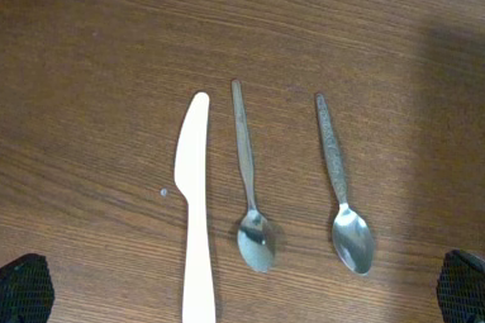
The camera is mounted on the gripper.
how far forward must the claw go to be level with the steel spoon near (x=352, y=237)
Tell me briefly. 6.4 in in the pointing direction.
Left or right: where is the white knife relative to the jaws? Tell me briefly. Hmm, left.
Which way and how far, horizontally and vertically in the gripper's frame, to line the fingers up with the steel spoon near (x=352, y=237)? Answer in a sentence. You'd move 3.0 in right and 5.1 in down.
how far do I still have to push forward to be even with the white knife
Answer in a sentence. It's 7.5 in.
